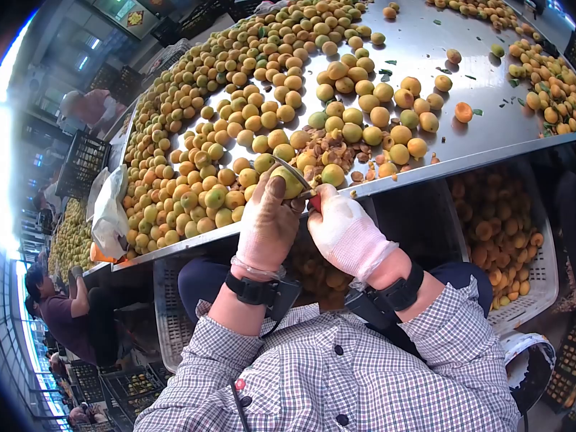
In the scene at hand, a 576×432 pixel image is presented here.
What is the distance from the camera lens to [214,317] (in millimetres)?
288

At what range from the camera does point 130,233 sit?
611 millimetres

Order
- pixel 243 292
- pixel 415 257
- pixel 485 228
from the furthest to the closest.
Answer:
pixel 415 257
pixel 485 228
pixel 243 292

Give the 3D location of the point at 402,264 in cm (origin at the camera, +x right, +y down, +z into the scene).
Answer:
(12.7, 5.4, 22.1)

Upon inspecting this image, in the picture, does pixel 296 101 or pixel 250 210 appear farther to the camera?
pixel 296 101

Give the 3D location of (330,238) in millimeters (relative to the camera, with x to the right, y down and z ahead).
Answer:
(48, 26, 246)

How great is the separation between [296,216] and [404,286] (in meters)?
0.188

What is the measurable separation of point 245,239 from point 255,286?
0.217 feet

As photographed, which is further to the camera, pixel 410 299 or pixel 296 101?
pixel 296 101

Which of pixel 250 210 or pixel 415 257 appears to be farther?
pixel 415 257

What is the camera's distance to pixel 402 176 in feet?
1.151

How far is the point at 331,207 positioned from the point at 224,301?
0.643 feet

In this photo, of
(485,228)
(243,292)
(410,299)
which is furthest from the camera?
(485,228)

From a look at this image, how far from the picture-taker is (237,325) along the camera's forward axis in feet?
0.933

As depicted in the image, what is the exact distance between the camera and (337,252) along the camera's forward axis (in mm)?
245

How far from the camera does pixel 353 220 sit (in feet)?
0.807

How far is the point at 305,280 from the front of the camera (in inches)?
28.79

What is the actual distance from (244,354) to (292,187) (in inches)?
10.02

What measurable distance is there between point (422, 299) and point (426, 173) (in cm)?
23.7

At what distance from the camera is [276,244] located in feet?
0.972

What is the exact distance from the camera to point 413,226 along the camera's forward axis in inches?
25.54

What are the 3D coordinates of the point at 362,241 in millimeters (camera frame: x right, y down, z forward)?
(83, 29, 235)

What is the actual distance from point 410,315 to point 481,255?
46.4cm
